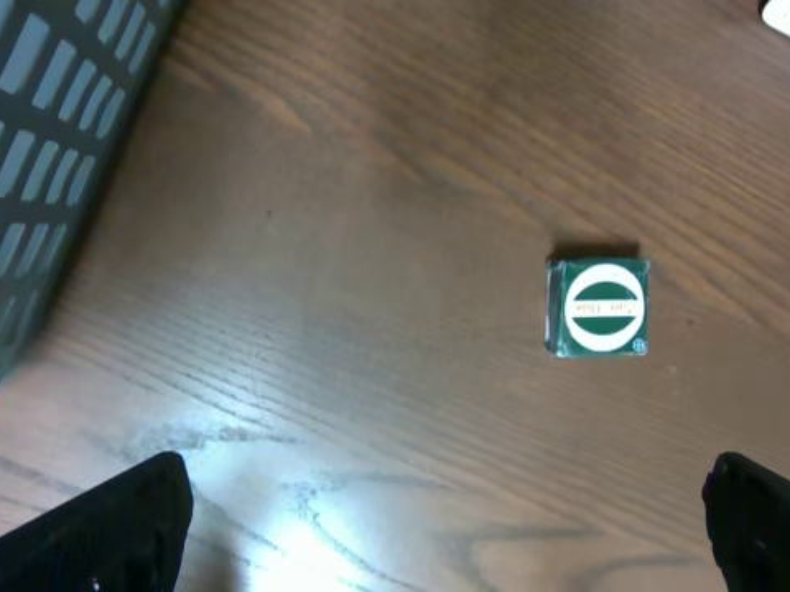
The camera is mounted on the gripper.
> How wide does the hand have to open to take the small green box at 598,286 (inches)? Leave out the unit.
2.6
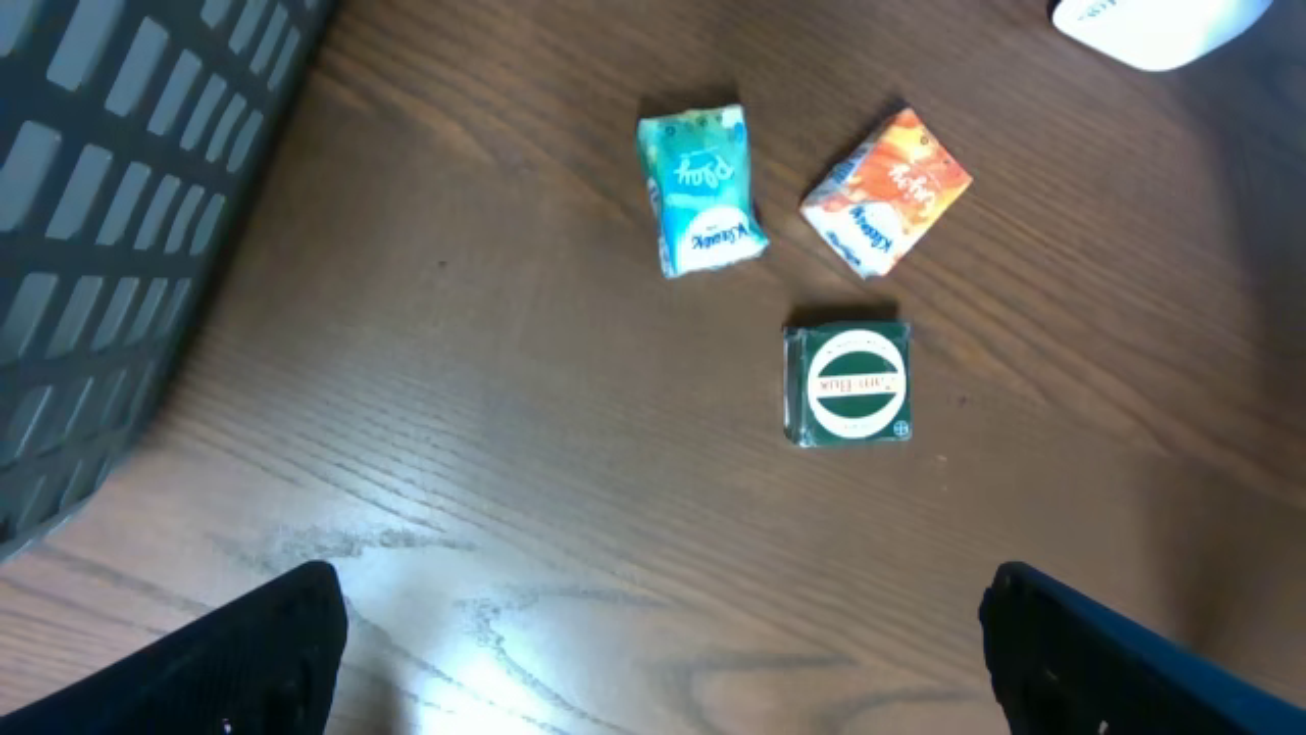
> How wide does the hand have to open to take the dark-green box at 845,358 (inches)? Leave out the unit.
2.6
